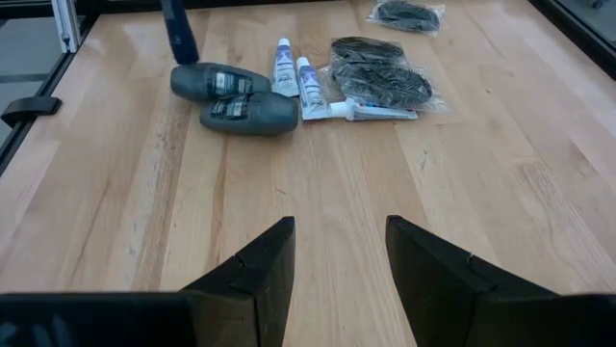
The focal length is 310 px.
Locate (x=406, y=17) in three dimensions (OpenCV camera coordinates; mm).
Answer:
(149, -243, 478)

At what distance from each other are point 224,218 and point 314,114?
5.97 inches

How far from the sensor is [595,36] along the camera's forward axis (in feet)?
1.405

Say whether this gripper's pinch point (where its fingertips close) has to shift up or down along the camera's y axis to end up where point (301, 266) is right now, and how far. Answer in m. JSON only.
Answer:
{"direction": "down", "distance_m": 0.056}

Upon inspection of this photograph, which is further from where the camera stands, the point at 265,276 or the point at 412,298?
the point at 412,298

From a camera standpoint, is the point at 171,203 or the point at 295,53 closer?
the point at 171,203

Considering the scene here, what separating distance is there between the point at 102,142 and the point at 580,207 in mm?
489

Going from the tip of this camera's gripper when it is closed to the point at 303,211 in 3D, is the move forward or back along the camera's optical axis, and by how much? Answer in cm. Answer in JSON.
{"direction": "forward", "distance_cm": 18.1}

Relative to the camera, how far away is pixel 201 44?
18.00 inches

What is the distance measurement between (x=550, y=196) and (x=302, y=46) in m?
0.351

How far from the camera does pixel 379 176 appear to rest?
312 mm

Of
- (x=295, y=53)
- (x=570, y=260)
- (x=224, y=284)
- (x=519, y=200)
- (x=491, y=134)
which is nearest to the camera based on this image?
(x=224, y=284)

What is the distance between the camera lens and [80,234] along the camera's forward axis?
27.8 centimetres

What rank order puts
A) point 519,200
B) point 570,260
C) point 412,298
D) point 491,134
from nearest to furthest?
point 412,298, point 570,260, point 519,200, point 491,134

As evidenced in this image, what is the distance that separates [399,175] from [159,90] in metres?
0.313

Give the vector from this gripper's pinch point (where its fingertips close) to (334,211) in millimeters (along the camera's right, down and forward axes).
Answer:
(12, 14, 180)

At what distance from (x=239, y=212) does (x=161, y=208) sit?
2.95 inches

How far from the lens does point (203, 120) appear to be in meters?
0.338

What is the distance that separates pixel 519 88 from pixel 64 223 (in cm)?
52.3

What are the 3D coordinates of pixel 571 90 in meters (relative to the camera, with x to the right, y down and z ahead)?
(0.326, -0.108, 0.387)

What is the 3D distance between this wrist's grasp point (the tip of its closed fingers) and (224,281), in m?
0.055

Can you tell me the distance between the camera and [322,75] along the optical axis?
393 mm

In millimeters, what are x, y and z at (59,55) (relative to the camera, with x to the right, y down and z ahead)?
(-369, -178, 456)

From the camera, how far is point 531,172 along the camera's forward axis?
312 mm

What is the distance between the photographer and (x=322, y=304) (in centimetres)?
24.1

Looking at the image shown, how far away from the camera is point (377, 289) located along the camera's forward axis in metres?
0.247

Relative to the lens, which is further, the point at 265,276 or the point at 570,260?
the point at 570,260
